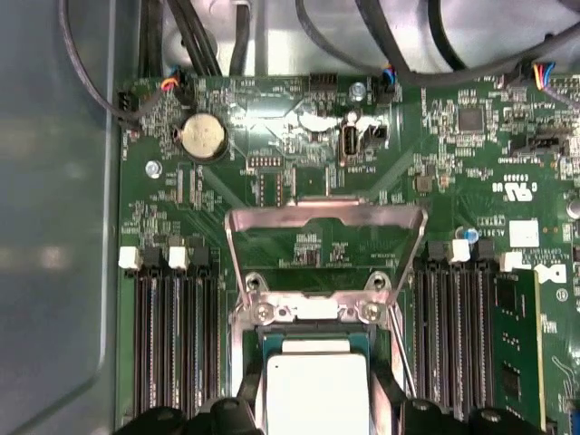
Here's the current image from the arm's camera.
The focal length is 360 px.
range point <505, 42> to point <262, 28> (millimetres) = 124
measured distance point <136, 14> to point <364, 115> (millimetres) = 128
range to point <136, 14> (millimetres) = 183
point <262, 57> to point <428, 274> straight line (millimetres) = 134
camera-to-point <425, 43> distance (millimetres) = 180
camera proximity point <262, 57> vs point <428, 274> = point <428, 274>
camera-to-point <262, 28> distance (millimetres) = 185
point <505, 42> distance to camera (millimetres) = 181
